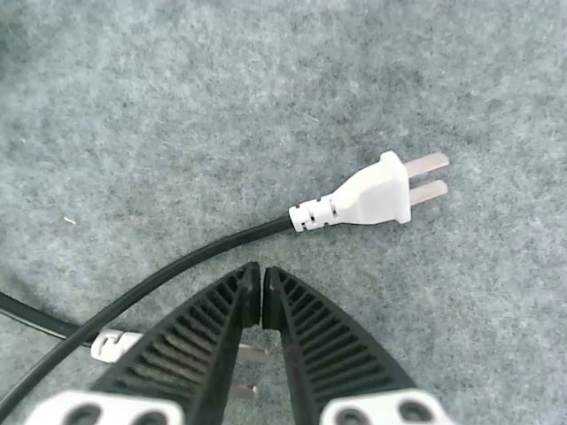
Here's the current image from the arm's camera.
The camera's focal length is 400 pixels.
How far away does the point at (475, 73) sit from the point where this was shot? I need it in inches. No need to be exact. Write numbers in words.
six inches
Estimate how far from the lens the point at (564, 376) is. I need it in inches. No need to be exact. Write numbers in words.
six inches
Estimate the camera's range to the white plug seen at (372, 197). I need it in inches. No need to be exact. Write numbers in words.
five inches
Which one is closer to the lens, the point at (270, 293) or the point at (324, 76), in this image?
the point at (270, 293)
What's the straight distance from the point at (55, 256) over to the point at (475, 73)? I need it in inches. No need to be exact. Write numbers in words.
six inches
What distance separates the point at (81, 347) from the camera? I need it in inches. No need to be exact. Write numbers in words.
five inches
